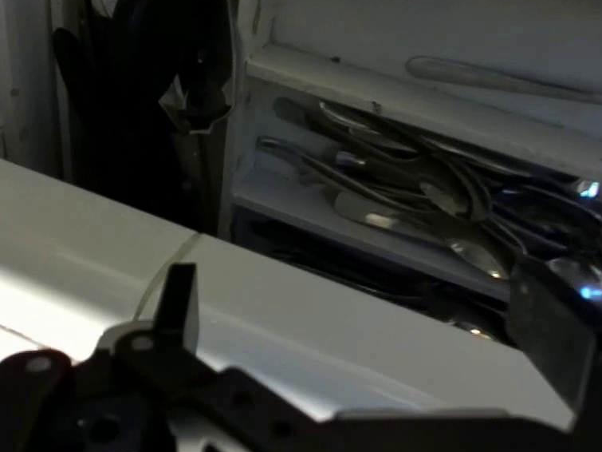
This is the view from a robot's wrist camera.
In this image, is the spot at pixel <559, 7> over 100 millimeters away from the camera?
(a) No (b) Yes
b
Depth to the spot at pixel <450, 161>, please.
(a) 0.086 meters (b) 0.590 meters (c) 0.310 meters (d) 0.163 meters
c
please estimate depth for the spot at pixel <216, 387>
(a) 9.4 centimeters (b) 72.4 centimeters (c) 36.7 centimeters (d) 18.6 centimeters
a
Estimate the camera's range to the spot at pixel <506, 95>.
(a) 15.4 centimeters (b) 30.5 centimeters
b
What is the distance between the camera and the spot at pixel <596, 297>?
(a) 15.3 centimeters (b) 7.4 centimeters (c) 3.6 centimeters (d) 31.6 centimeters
d
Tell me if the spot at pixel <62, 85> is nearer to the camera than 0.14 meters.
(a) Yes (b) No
b
